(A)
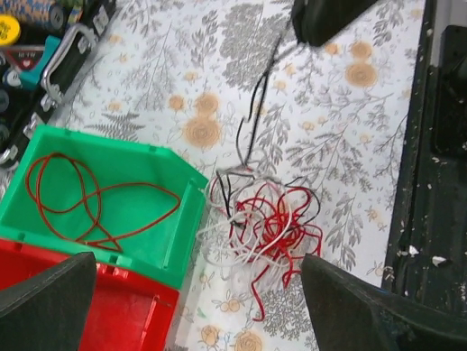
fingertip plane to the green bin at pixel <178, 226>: 13.4 cm
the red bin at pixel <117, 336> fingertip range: 24.5 cm
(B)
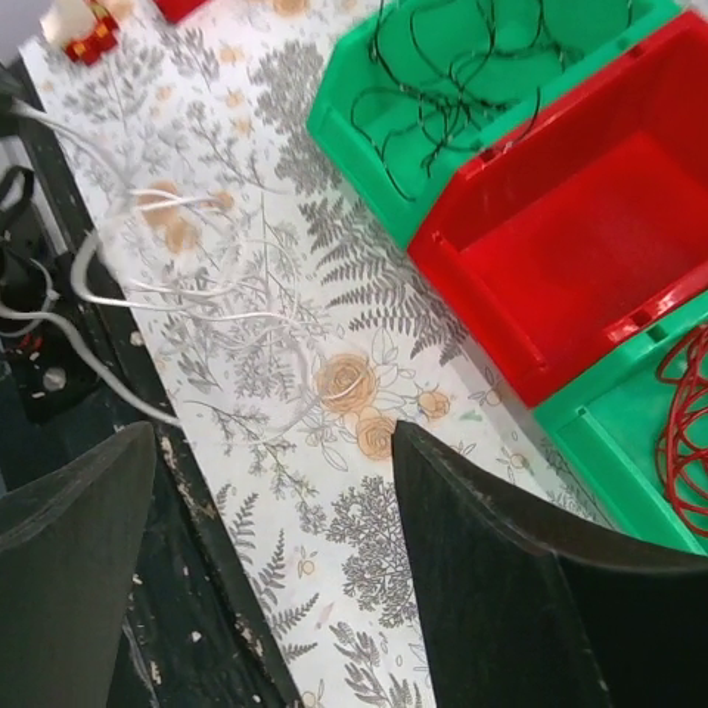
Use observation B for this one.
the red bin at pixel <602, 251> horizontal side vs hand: right
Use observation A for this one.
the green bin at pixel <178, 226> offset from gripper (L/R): 2.3 cm to the left
